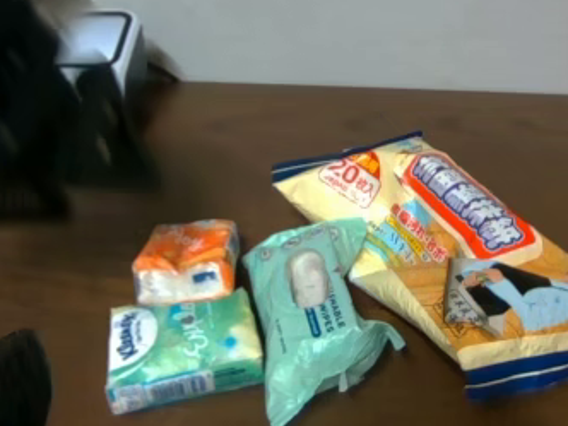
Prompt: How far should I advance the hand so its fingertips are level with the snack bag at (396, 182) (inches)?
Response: 9.2 inches

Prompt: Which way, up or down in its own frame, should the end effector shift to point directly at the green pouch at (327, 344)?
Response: Down

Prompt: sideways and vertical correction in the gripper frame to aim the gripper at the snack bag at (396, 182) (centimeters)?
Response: Right 4.5 centimeters, down 7.6 centimeters

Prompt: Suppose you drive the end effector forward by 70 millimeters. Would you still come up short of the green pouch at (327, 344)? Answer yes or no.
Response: Yes

